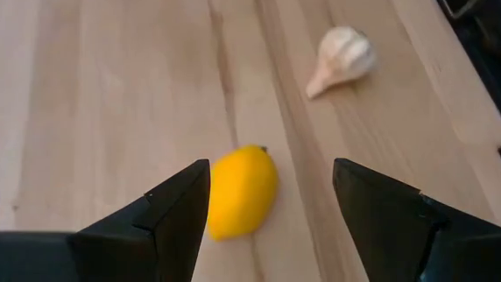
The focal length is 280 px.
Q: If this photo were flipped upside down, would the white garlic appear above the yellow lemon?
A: no
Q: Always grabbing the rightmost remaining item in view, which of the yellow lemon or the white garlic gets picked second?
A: the yellow lemon
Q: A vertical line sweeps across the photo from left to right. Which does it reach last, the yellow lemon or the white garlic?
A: the white garlic
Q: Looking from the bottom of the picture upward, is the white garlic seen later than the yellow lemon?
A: yes
